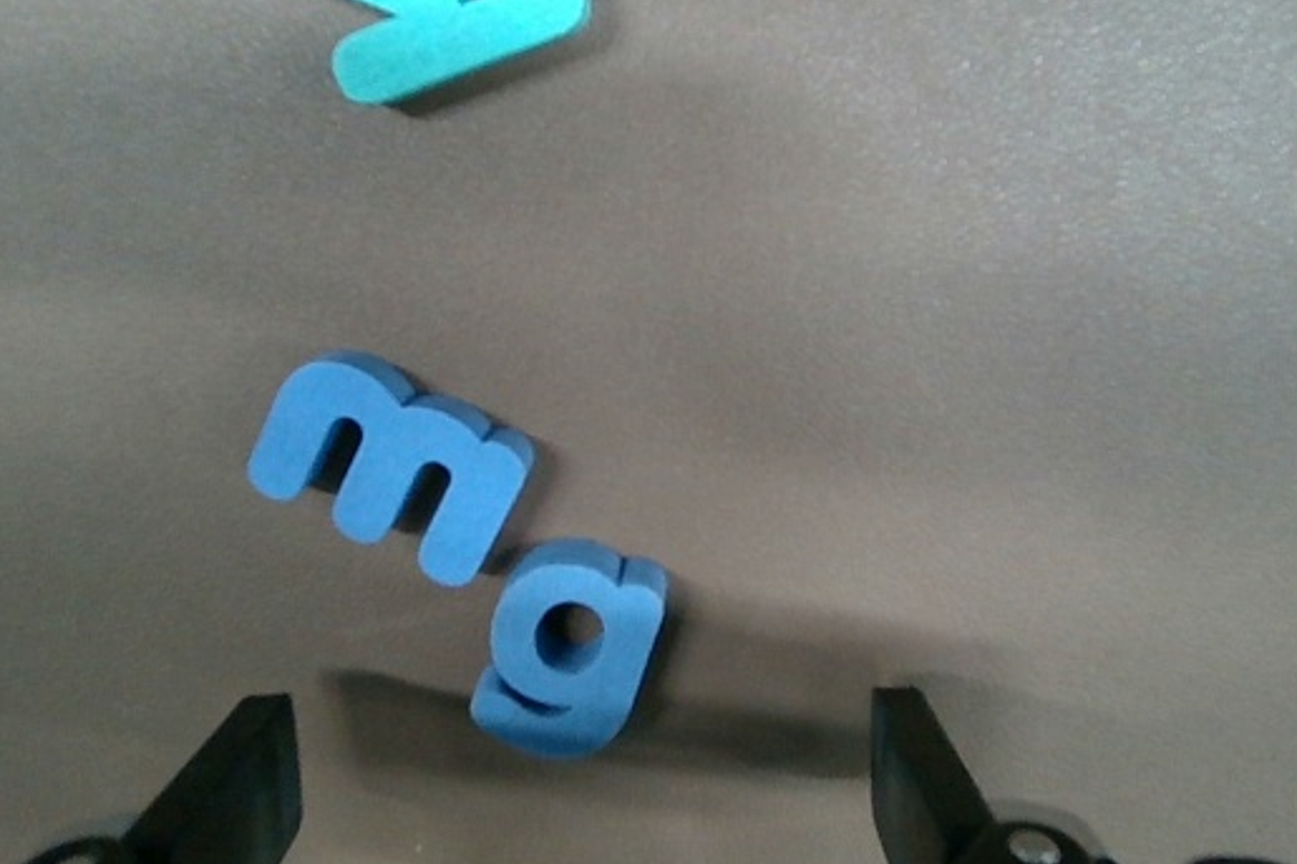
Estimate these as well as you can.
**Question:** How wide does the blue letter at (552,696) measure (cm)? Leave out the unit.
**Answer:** 2.4

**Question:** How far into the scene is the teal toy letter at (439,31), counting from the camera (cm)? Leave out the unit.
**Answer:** 12.3

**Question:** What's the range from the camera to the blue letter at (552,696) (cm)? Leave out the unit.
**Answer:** 14.4

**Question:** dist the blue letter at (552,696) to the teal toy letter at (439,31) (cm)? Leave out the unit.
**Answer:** 9.5

